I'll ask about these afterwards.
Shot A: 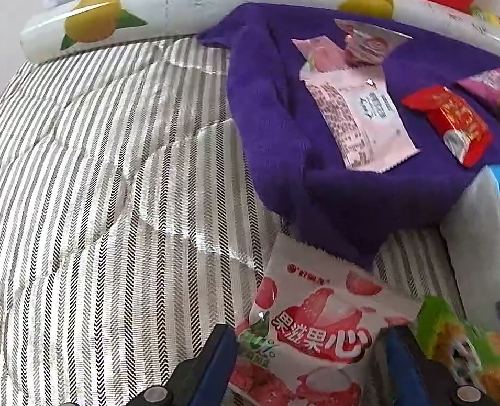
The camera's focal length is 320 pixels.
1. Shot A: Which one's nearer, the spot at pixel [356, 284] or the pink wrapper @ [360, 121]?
The spot at pixel [356, 284].
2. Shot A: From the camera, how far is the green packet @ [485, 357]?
8.1 centimeters.
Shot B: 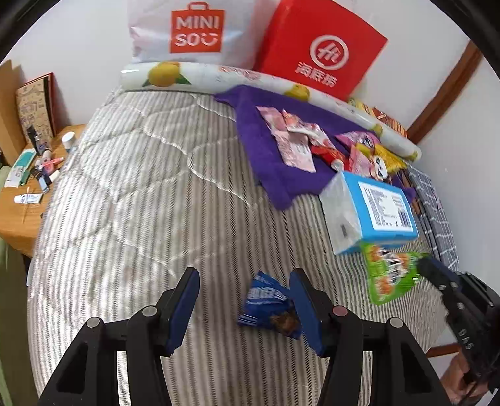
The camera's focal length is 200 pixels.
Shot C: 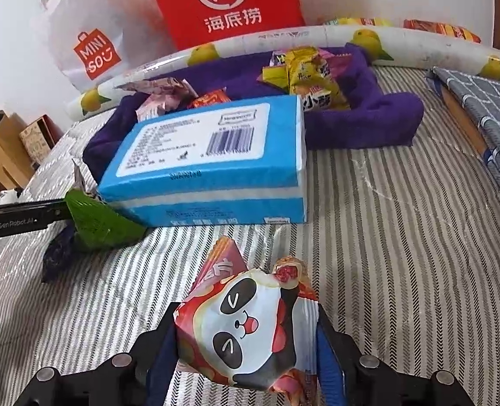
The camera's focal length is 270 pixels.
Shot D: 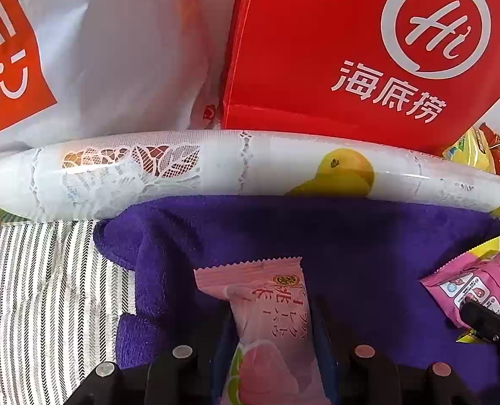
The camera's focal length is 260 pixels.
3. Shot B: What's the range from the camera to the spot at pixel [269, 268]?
19.3 centimeters.
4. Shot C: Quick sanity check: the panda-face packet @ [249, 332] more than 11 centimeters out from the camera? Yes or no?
No.
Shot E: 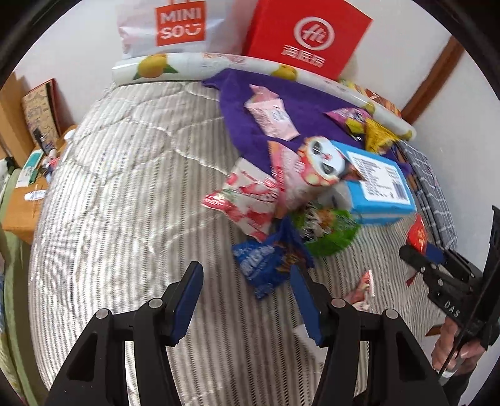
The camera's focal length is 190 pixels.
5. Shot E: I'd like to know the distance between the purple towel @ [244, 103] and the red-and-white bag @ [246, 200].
15.7 centimeters.
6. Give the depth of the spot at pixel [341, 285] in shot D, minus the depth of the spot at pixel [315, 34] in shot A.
-9.1 centimeters.
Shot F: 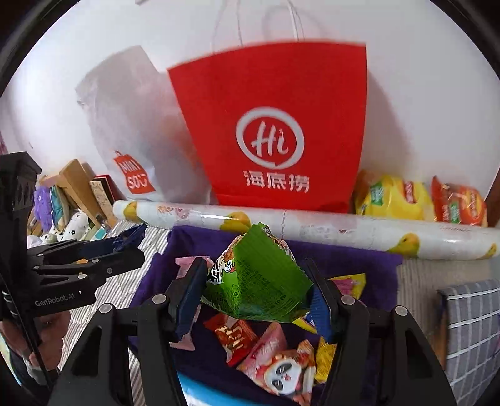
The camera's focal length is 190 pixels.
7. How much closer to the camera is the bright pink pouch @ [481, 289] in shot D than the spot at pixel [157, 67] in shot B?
13.0 centimeters.
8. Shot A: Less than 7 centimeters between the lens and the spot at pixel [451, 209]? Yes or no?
No.
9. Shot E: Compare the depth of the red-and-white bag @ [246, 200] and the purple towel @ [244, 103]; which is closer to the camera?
The red-and-white bag.
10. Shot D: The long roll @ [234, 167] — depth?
13.3 centimeters.
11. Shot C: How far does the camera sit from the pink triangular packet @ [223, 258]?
11.8 centimeters.
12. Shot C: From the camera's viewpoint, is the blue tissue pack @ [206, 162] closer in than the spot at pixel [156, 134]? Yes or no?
Yes.
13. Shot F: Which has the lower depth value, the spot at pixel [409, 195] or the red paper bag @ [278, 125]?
The red paper bag @ [278, 125].
